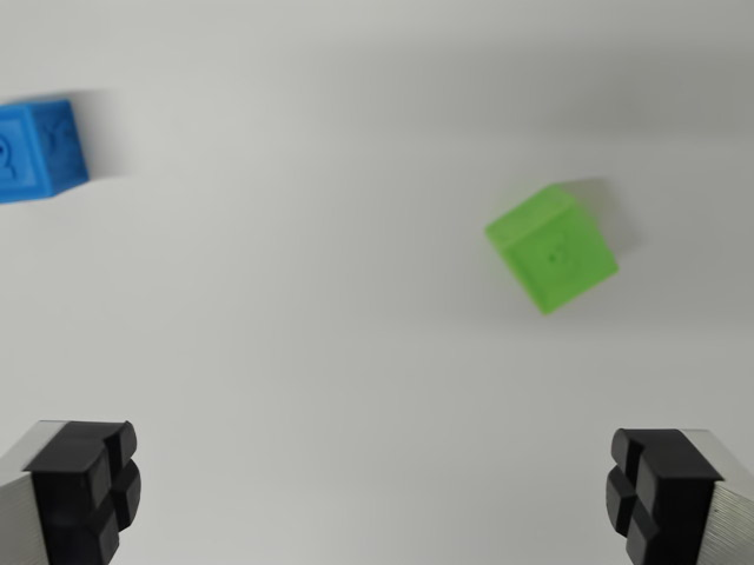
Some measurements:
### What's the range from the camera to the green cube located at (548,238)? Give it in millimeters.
Approx. 359 millimeters

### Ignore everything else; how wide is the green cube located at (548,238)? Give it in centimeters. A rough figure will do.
Approx. 6 centimeters

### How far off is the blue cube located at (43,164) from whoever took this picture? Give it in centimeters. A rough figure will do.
Approx. 34 centimeters

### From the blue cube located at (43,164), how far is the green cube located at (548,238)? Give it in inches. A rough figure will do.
Approx. 12 inches

